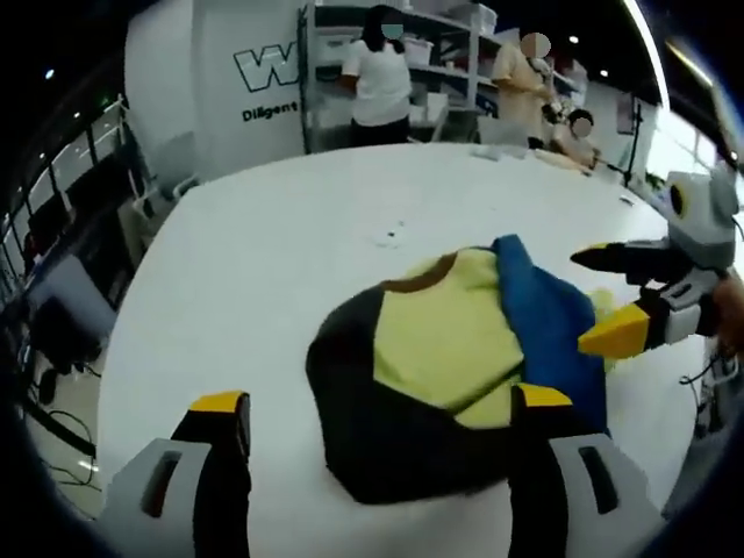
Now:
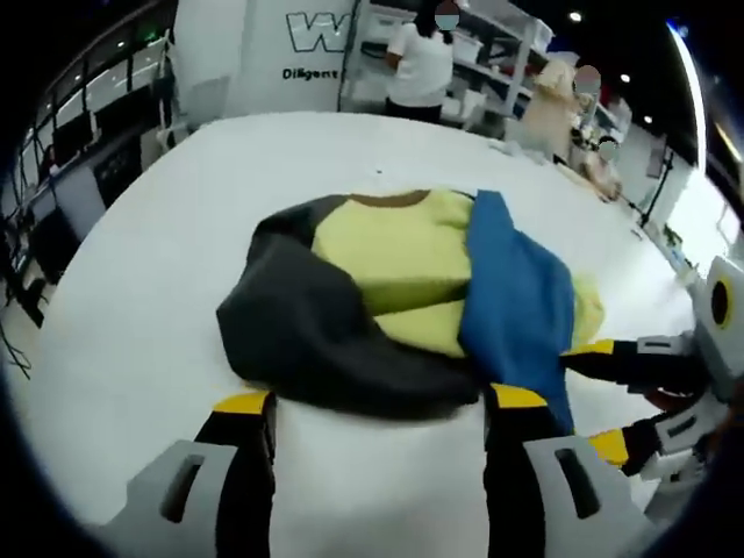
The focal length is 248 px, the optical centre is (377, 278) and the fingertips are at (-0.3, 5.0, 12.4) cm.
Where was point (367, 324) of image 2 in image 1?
[455, 428]
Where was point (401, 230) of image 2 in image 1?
[444, 314]
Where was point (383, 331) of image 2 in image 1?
[466, 427]
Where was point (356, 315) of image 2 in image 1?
[446, 428]
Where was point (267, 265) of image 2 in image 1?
[353, 408]
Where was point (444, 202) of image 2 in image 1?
[472, 266]
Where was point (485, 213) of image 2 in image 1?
[510, 264]
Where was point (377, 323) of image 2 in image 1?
[460, 423]
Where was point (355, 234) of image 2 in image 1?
[407, 336]
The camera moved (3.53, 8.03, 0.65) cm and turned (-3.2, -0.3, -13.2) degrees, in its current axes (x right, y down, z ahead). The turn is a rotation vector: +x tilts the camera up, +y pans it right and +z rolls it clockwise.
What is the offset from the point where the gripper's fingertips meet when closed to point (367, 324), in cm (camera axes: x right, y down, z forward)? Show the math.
In image 1: (455, 428)
Lens distortion: too large to triangulate
Depth: about 14.1 cm
Right of the camera = (x - centre x) * depth / focal length = (367 - 377) * 14.1 / 248 = -0.6 cm
Down from the camera = (y - centre y) * depth / focal length = (324 - 278) * 14.1 / 248 = 2.6 cm
Offset = (right, down, depth) - fingertips = (-0.6, 2.6, 14.1) - (-0.3, 5.0, 12.4) = (-0.3, -2.4, 1.7) cm
Would closing now pinch that exact spot? no
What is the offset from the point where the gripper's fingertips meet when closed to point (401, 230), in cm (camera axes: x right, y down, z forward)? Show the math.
In image 1: (444, 314)
Lens distortion: small
Without the rotation = (444, 314) rotated by (3.2, 0.3, 13.2) degrees = (436, 314)
Shift in y = 314 - 230 = 84 px
Pixels from centre = 314 - 278 = 36 px
Depth = (focal length * move down - pixels from centre * move ahead) / shift = (248 * 8.03 - 36 * 0.65) / 84 = (1991.44 - 23.4) / 84 = 1968.04 / 84 = 23.4 cm
Right of the camera = (x - centre x) * depth / focal length = (401 - 377) * 23.4 / 248 = 2.3 cm
Down from the camera = (y - centre y) * depth / focal length = (230 - 278) * 23.4 / 248 = -4.5 cm
Offset = (right, down, depth) - fingertips = (2.3, -4.5, 23.4) - (-0.3, 5.0, 12.4) = (2.6, -9.5, 11.0) cm
Would closing now pinch that exact spot? no
